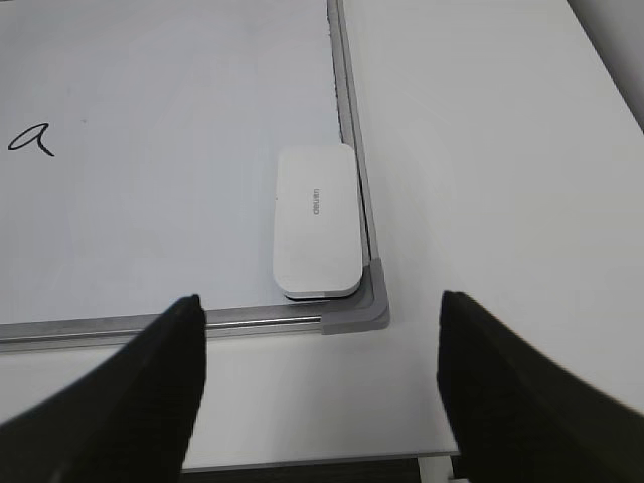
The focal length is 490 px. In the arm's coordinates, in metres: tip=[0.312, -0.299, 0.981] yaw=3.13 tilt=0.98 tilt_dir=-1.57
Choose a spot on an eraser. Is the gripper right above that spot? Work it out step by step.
Eraser: at (317, 222)
Going straight down, the gripper lands at: (323, 447)
Error right in the picture: about -0.001 m
Error up in the picture: about 0.141 m
Picture right, in the arm's axes = (cos(yaw), sin(yaw)) = (cos(3.13), sin(3.13)) = (-1.000, 0.012)
Picture up, in the arm's axes = (-sin(yaw), cos(yaw)) = (-0.012, -1.000)
Move = error right * picture right + error up * picture up = -0.001 * (-1.000, 0.012) + 0.141 * (-0.012, -1.000) = (-0.001, -0.141) m
Goal = tip + move = (0.312, -0.299) + (-0.001, -0.141) = (0.311, -0.440) m
Distance to move = sqrt((-0.001)^2 + (-0.141)^2) = 0.141 m
Lined up (within 0.02 m)? 0.141 >= 0.02, so no
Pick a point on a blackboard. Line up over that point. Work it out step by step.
Blackboard: at (201, 171)
Going straight down, the gripper lands at: (323, 447)
Error right in the picture: about -0.098 m
Error up in the picture: about 0.216 m
Picture right, in the arm's axes = (cos(yaw), sin(yaw)) = (cos(3.13), sin(3.13)) = (-1.000, 0.012)
Picture up, in the arm's axes = (-sin(yaw), cos(yaw)) = (-0.012, -1.000)
Move = error right * picture right + error up * picture up = -0.098 * (-1.000, 0.012) + 0.216 * (-0.012, -1.000) = (0.095, -0.217) m
Goal = tip + move = (0.312, -0.299) + (0.095, -0.217) = (0.407, -0.516) m
Distance to move = sqrt(0.095^2 + (-0.217)^2) = 0.237 m
Lined up to begin with (within 0.02 m)? 0.237 >= 0.02, so no
